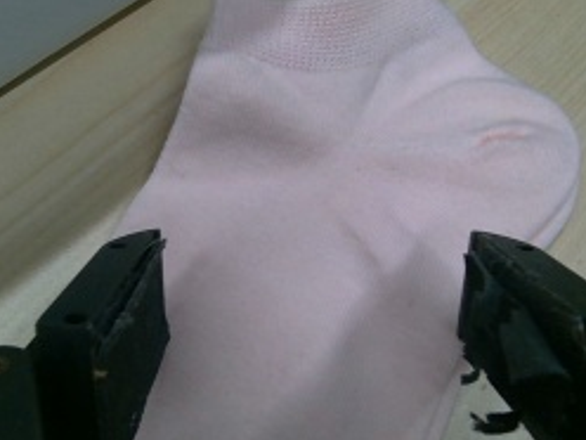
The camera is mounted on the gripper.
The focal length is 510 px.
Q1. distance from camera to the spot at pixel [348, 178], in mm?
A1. ~132 millimetres

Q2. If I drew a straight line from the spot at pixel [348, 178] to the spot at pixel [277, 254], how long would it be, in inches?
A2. ~1.1 inches

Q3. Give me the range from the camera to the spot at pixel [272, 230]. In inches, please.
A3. ~4.9 inches

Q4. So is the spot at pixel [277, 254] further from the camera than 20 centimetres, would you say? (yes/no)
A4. no

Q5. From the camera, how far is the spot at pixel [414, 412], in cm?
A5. ~11.4 centimetres

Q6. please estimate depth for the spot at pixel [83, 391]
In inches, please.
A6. ~2.6 inches

